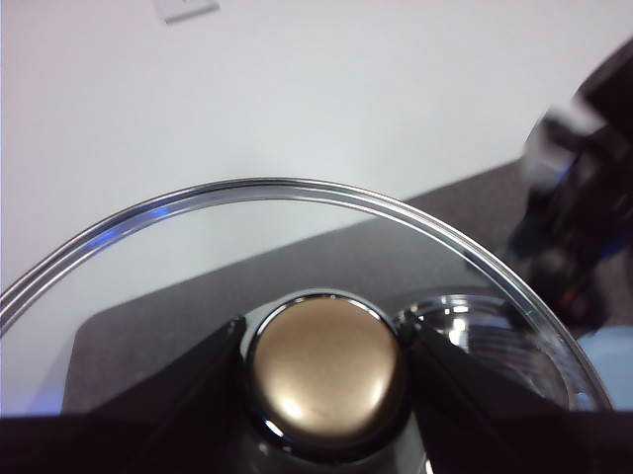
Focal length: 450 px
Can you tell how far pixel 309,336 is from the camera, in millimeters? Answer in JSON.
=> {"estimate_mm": 103}
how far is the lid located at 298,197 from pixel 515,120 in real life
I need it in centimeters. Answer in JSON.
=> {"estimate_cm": 94.0}
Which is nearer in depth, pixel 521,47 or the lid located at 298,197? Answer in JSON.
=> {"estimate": "lid located at 298,197"}
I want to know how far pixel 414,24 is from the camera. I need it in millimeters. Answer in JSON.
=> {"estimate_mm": 823}
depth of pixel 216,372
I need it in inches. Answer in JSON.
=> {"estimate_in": 3.9}
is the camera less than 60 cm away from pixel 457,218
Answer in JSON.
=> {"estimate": false}
